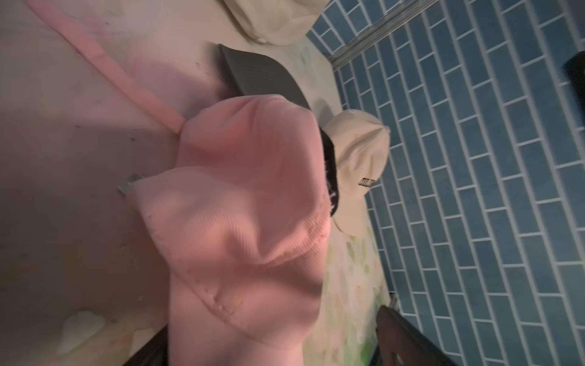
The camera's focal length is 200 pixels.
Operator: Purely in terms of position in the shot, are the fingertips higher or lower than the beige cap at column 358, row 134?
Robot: lower
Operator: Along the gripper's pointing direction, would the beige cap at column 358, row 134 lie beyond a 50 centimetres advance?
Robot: nope
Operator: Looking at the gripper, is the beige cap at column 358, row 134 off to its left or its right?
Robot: right
